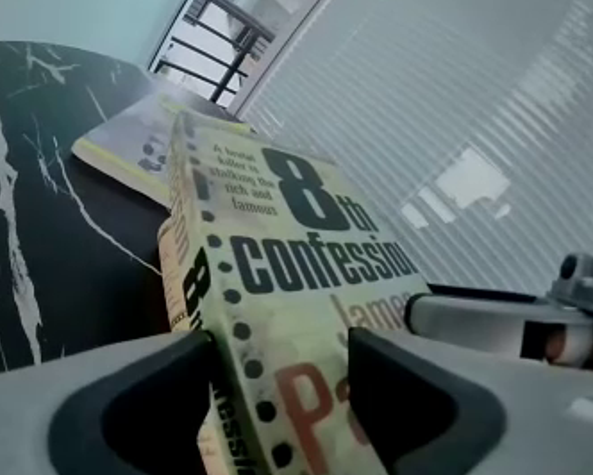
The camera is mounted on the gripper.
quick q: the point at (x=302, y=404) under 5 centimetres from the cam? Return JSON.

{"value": false}

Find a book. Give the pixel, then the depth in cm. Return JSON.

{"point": [297, 268], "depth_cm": 12.2}

